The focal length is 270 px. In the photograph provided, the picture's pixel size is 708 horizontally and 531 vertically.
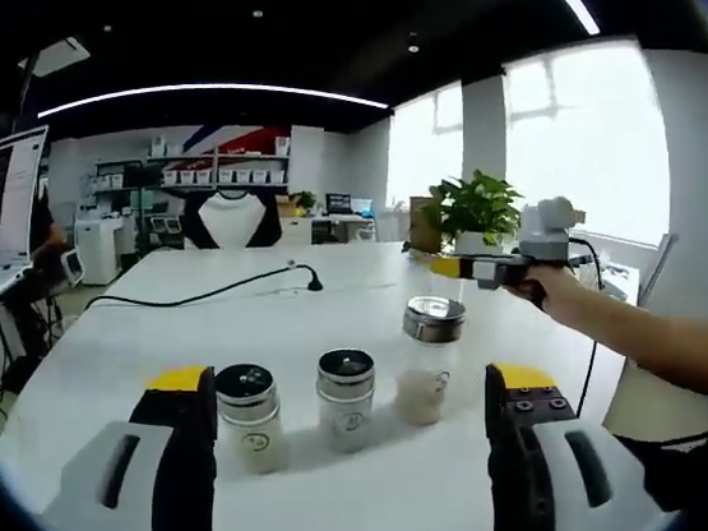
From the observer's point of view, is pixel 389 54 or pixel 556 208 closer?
pixel 556 208

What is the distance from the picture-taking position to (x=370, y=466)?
17.9 centimetres

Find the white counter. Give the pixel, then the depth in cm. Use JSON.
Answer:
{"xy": [318, 318], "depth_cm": 46.9}

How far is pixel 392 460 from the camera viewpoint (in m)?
0.186

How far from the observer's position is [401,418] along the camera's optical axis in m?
0.239

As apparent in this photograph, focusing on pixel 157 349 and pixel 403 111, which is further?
pixel 403 111

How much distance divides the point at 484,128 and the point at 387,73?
1.536 meters

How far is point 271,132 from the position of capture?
460.7 centimetres

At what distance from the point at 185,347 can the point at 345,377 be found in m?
0.280

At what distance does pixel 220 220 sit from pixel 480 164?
260.9 centimetres

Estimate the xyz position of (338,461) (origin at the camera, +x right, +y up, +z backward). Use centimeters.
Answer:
(-1.3, -16.7, -18.4)

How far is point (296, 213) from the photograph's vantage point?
2947 millimetres

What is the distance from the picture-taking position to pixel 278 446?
163 millimetres

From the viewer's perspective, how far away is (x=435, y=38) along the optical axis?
1.964 m

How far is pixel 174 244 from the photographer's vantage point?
3.782 meters

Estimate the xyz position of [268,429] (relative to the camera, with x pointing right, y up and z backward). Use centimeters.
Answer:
(-5.9, -11.4, -15.4)

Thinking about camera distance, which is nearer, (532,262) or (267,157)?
(532,262)

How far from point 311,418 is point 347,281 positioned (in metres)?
0.478
